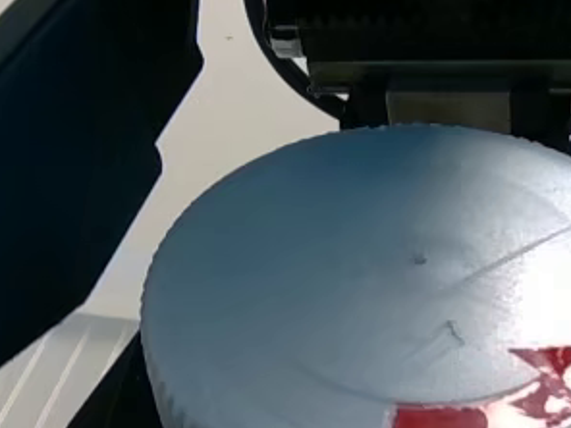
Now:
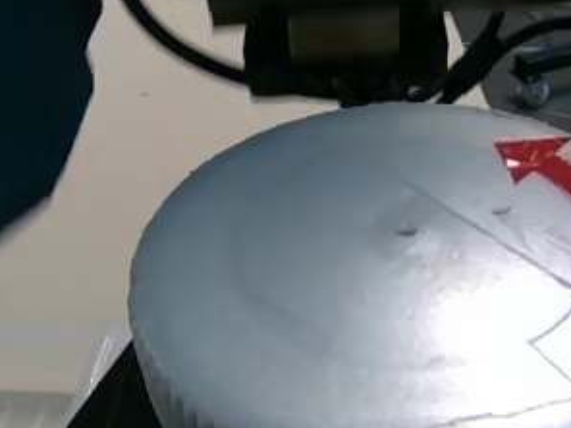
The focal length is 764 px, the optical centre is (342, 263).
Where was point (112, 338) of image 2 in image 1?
hidden
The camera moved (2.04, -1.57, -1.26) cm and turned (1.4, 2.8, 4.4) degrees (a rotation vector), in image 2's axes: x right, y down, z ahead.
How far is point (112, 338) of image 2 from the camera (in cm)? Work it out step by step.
Same point in image 1: hidden, so can't triangulate
Depth by eye ≈ 32.0 cm
